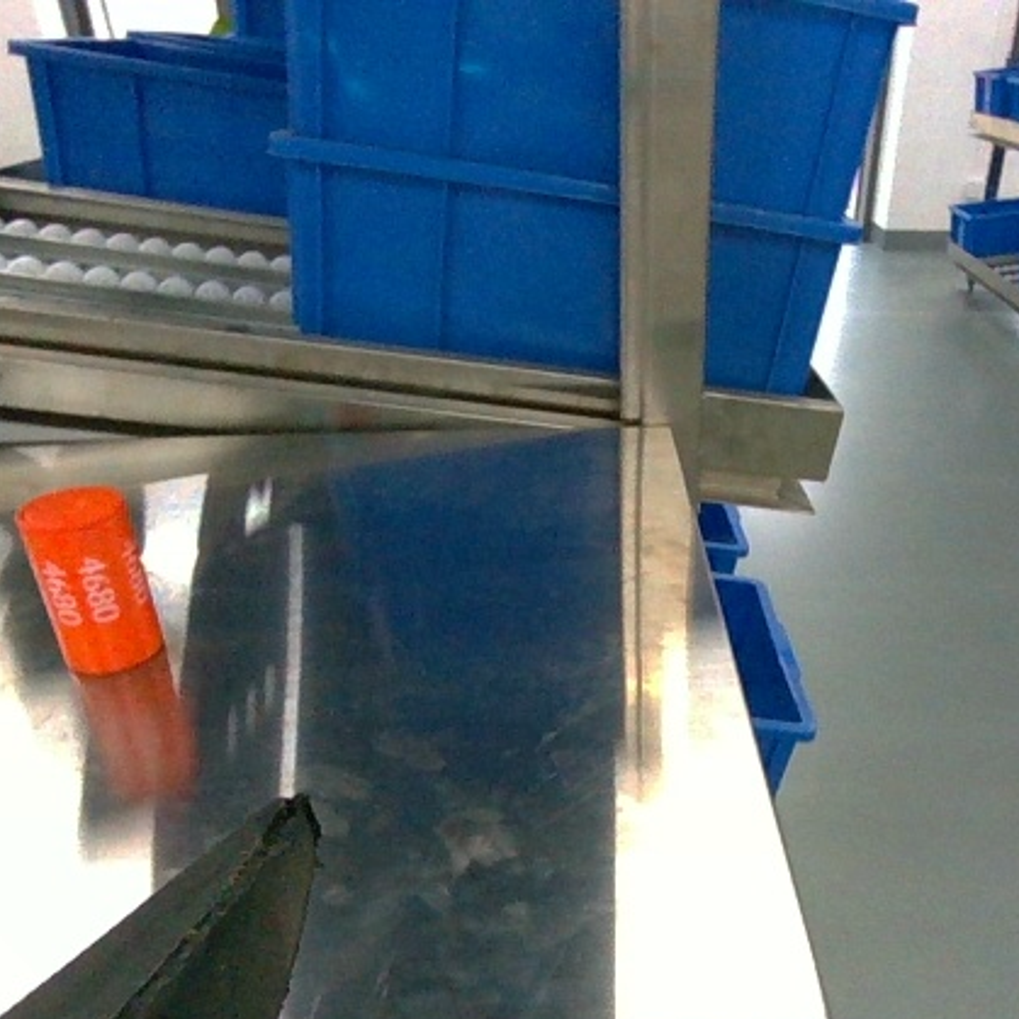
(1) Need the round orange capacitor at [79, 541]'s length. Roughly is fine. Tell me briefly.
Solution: 9 cm, roughly.
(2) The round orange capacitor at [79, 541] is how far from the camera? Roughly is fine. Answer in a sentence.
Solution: I'd say 45 cm.
